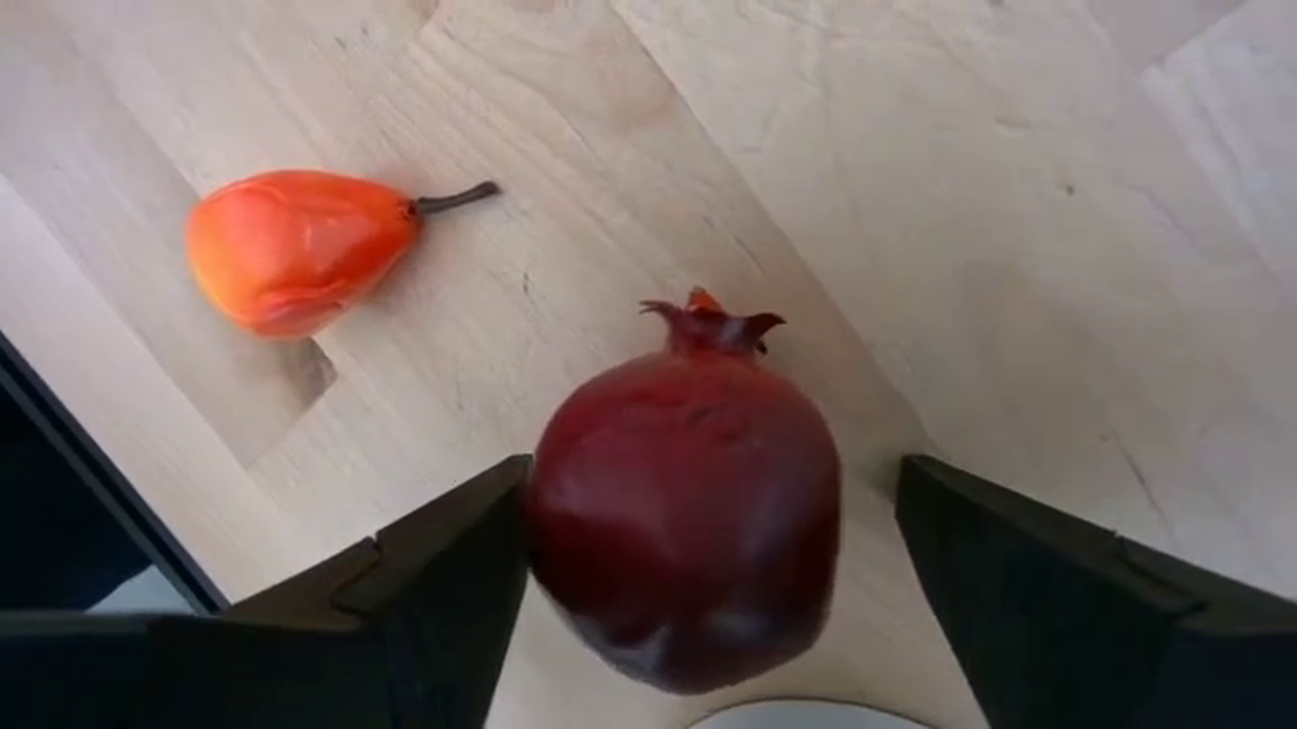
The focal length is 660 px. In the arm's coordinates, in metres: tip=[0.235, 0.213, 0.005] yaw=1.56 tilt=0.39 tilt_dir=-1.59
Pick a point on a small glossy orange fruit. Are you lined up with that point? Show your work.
Small glossy orange fruit: pixel (298, 233)
Where the gripper would land: (714, 479)
Gap right in the image ≈ -0.065 m
Gap up in the image ≈ 0.039 m
Image right, in the arm's axes = (cos(yaw), sin(yaw)) = (cos(1.56), sin(1.56)) = (0.011, 1.000)
Image up, in the arm's axes = (-sin(yaw), cos(yaw)) = (-1.000, 0.011)
Move = gap right × image right + gap up × image up = -0.065 × (0.011, 1.000) + 0.039 × (-1.000, 0.011) = (-0.040, -0.065) m
New position = tip + move = (0.235, 0.213) + (-0.040, -0.065) = (0.195, 0.148) m
Distance to move = √((-0.040)² + (-0.065)²) = 0.076 m
Lined up (within 0.02 m)? 0.076 ≥ 0.02, so no
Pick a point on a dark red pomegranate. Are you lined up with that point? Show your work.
Dark red pomegranate: pixel (685, 484)
Where the gripper would land: (714, 479)
Gap right in the image ≈ 0.004 m
Gap up in the image ≈ 0.015 m
Image right, in the arm's axes = (cos(yaw), sin(yaw)) = (cos(1.56), sin(1.56)) = (0.011, 1.000)
Image up, in the arm's axes = (-sin(yaw), cos(yaw)) = (-1.000, 0.011)
Move = gap right × image right + gap up × image up = 0.004 × (0.011, 1.000) + 0.015 × (-1.000, 0.011) = (-0.015, 0.004) m
New position = tip + move = (0.235, 0.213) + (-0.015, 0.004) = (0.220, 0.217) m
Distance to move = √((-0.015)² + 0.004²) = 0.016 m
Lined up (within 0.02 m)? 0.016 < 0.02, so yes
